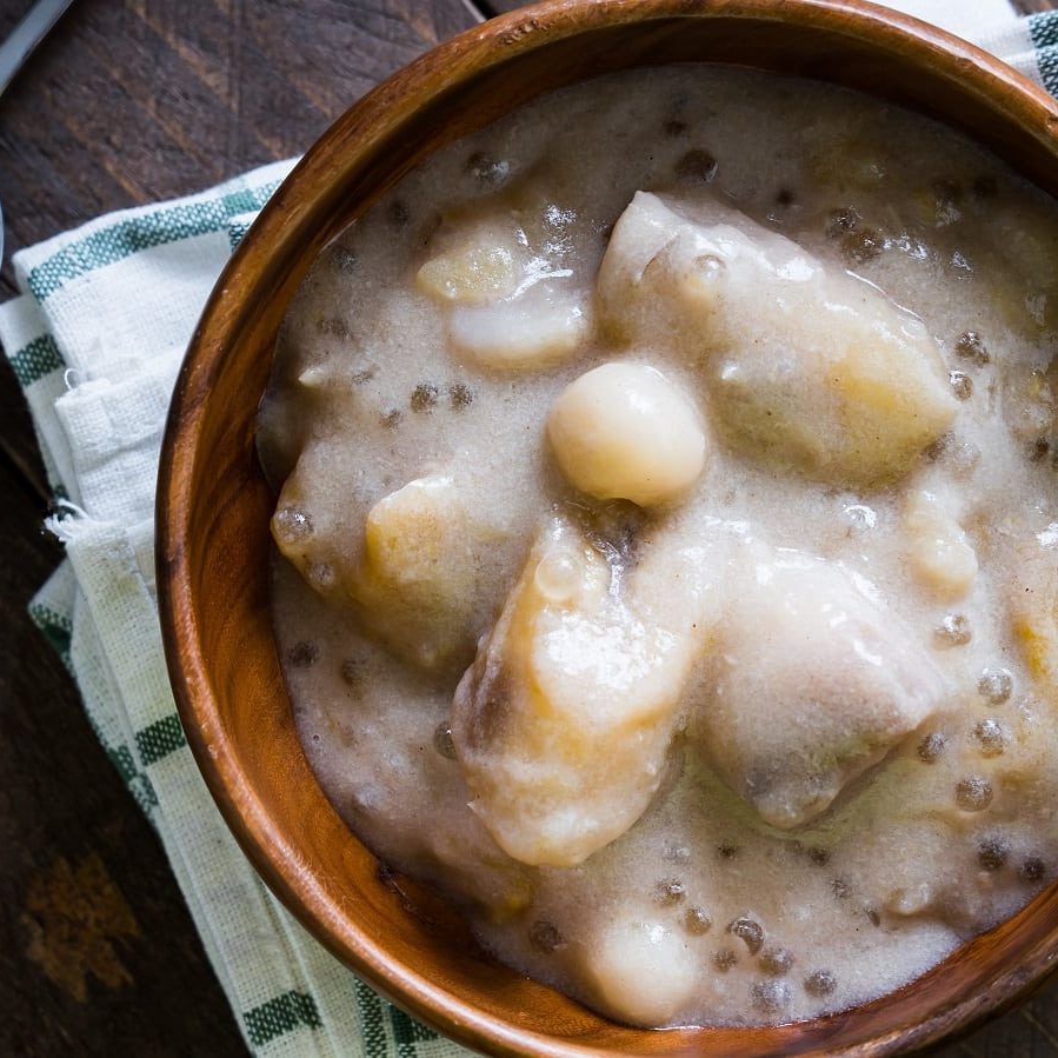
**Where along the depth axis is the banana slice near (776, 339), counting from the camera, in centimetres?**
26.6 cm, roughly.

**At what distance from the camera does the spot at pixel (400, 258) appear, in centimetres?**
I'd say 28.3 cm.

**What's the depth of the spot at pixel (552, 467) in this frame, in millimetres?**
Close to 273 mm.

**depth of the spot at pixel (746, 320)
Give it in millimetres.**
About 267 mm from the camera.

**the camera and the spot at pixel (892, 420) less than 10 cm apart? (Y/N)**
N

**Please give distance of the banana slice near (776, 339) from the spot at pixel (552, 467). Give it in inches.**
Roughly 1.2 in in a straight line.

